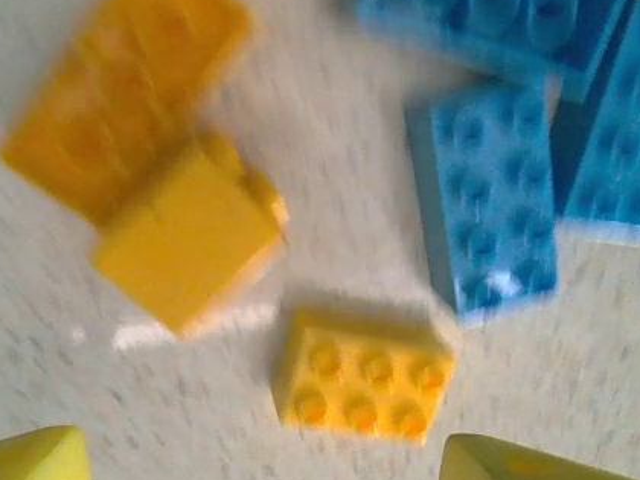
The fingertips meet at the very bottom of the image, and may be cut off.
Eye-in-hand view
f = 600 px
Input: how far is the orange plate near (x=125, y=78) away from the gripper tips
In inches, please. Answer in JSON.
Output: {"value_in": 3.6}
